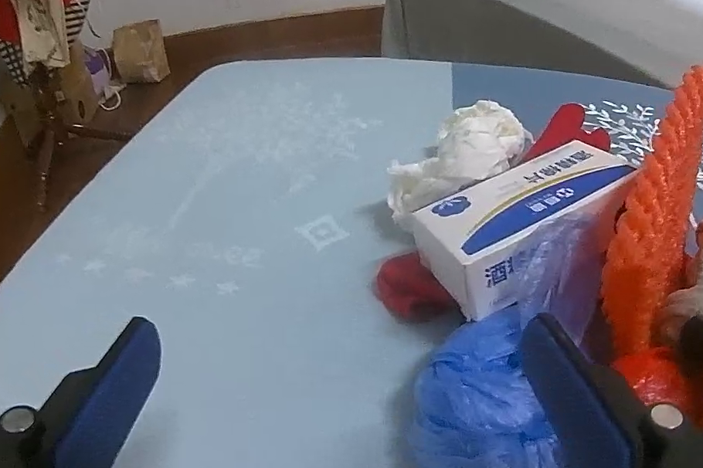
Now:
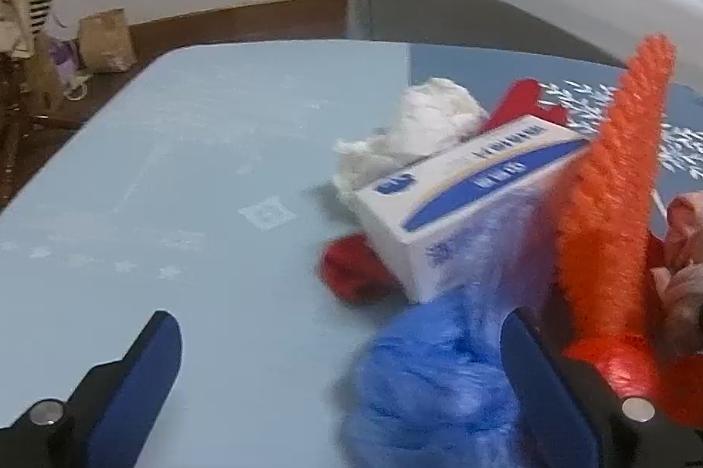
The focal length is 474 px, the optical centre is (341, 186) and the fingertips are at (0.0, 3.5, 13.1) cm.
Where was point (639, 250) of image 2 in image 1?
[675, 271]
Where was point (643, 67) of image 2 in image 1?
[689, 98]
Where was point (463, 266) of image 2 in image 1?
[517, 286]
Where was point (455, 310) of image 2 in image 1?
[509, 327]
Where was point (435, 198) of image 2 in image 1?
[491, 221]
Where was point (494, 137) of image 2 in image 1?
[543, 161]
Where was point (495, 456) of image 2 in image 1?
[543, 463]
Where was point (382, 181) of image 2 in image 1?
[438, 203]
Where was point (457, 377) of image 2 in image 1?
[511, 390]
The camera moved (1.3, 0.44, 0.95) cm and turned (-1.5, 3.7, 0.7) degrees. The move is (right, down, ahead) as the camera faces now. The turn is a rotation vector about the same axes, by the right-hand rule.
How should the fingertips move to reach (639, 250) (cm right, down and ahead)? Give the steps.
Same point in image 1: (675, 271)
Lens distortion: too large to triangulate
Depth: about 14.3 cm
Right of the camera: about 10.6 cm
Down from the camera: about 2.3 cm
Offset = (right, down, depth) - fingertips = (10.6, 2.3, 14.3) - (0.0, 3.5, 13.1) = (10.6, -1.2, 1.2) cm
Between the fingers? no
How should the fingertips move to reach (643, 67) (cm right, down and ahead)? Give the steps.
Same point in image 1: (689, 98)
Lens distortion: noticeable, but triangulation still works here
Corrected for the turn = (689, 98) rotated by (1.5, -3.7, -0.7) degrees = (644, 85)
Parallax in y = 85 - 67 = 18 px
Pixels from centre = 85 - 186 = -101 px
Depth = (focal length * move down - pixels from centre * move ahead) / parallax = (474 * 0.44 - (-101) * 0.95) / 18 = (208.56 - (-95.95)) / 18 = 304.51 / 18 = 16.9 cm
Right of the camera: about 13.0 cm
Down from the camera: about -5.1 cm
Offset = (right, down, depth) - fingertips = (13.0, -5.1, 16.9) - (0.0, 3.5, 13.1) = (13.0, -8.6, 3.8) cm
Between the fingers? no
